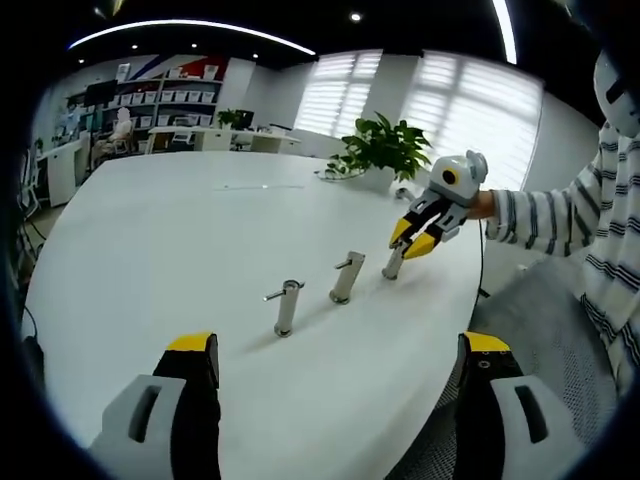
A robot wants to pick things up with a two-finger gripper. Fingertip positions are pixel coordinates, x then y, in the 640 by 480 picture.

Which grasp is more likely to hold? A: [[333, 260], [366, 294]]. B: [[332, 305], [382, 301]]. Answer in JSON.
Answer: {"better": "A", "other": "misses"}

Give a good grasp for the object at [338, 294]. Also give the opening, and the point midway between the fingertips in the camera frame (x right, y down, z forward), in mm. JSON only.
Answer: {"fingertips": [[334, 263], [355, 291]], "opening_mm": 51, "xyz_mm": [11, 38, 247]}

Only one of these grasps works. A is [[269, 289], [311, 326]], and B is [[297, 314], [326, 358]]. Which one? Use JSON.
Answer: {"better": "A", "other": "finger_hits_object"}

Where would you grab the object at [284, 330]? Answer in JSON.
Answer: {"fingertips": [[275, 300], [296, 318]]}

